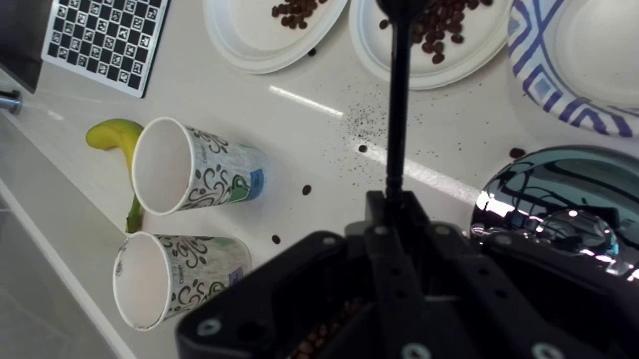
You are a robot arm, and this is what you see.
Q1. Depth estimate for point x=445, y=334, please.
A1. It's about 0.083 m away.

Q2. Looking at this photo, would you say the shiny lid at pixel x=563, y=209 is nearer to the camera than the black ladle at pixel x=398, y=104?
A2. no

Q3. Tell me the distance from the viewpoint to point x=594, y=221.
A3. Looks like 0.238 m.

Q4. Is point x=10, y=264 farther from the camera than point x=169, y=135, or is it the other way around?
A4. The more distant is point x=10, y=264.

